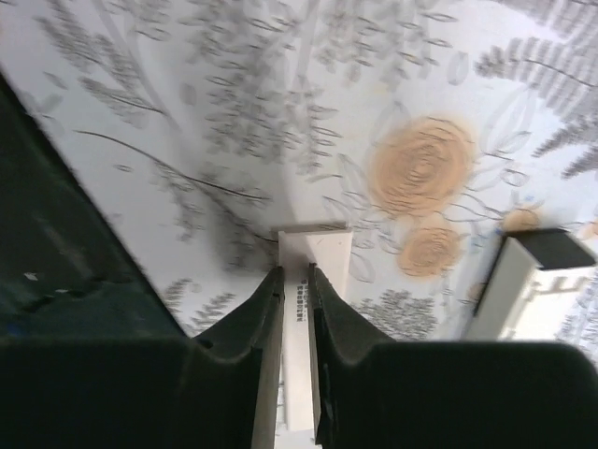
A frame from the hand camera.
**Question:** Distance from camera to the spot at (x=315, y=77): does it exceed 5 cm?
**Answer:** yes

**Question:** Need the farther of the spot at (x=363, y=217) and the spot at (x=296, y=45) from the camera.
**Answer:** the spot at (x=363, y=217)

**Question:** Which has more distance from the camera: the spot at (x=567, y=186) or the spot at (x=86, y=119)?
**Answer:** the spot at (x=567, y=186)

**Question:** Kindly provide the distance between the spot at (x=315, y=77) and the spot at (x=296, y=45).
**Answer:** roughly 1.1 cm

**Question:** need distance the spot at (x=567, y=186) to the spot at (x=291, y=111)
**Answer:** roughly 11.7 cm

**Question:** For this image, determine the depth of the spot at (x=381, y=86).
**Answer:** roughly 11.5 cm

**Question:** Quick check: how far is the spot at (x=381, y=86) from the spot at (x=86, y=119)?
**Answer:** roughly 9.1 cm

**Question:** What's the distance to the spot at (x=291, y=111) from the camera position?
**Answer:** roughly 11.6 cm

